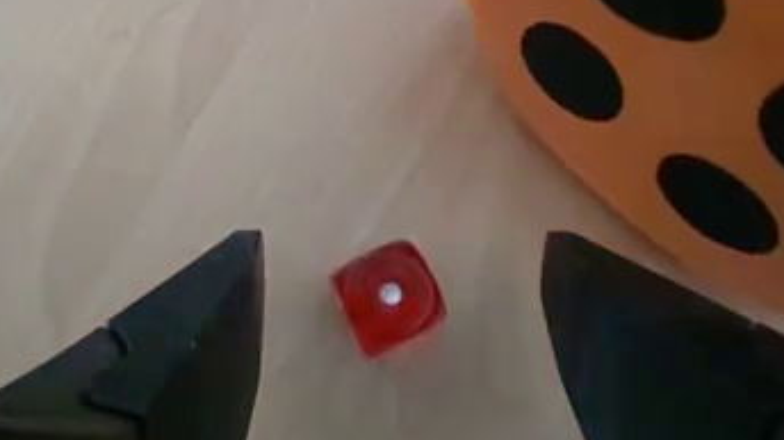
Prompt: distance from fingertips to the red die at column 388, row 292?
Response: 0.6 cm

